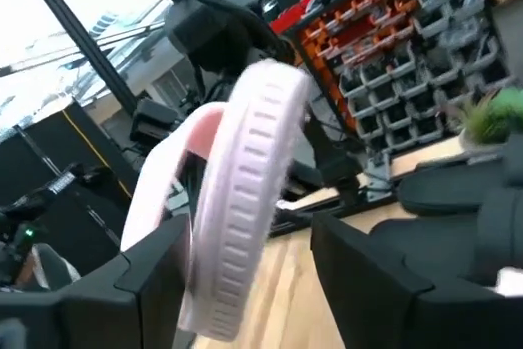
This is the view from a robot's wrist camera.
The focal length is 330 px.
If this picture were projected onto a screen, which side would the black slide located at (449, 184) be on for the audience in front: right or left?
Right
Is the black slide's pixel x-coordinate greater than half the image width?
Yes
